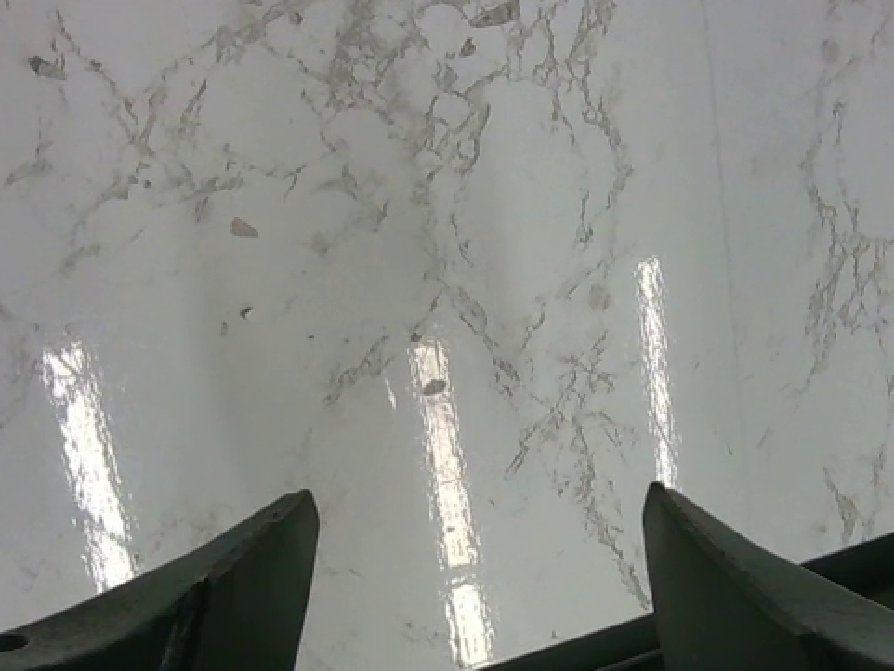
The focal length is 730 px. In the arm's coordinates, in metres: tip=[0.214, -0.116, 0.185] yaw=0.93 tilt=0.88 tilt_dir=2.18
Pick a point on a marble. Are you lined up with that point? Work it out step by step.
Marble: at (463, 255)
Going straight down, the gripper lands at: (336, 438)
Gap right in the picture: about 0.058 m
Gap up in the picture: about 0.081 m
Picture right, in the arm's axes = (cos(yaw), sin(yaw)) = (cos(0.93), sin(0.93)) = (0.598, 0.802)
Picture up, in the arm's axes = (-sin(yaw), cos(yaw)) = (-0.802, 0.598)
Move = gap right * picture right + gap up * picture up = 0.058 * (0.598, 0.802) + 0.081 * (-0.802, 0.598) = (-0.030, 0.095) m
Goal = tip + move = (0.214, -0.116) + (-0.030, 0.095) = (0.184, -0.021) m
Distance to move = sqrt((-0.030)^2 + 0.095^2) = 0.100 m
Lined up (within 0.02 m)? 0.100 >= 0.02, so no
